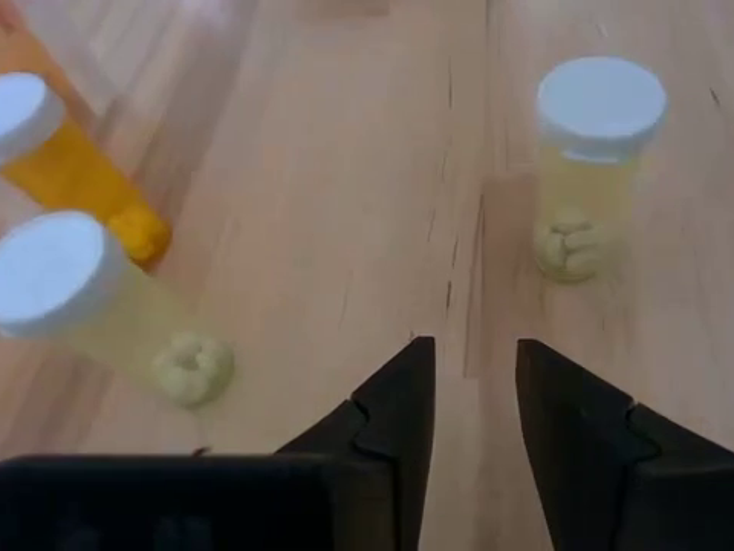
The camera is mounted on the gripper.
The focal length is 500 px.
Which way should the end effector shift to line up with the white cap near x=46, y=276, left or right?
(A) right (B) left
(B) left
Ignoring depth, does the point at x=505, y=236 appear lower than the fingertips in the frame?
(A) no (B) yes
(A) no
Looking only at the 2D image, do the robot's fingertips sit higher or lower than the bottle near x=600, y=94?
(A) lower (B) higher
(A) lower
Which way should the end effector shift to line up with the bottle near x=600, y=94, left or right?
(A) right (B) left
(A) right
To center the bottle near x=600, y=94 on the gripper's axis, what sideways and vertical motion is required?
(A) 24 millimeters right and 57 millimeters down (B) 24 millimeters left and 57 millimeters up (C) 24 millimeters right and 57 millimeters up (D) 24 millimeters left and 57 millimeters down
(C) 24 millimeters right and 57 millimeters up
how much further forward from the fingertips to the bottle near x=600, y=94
14 millimeters
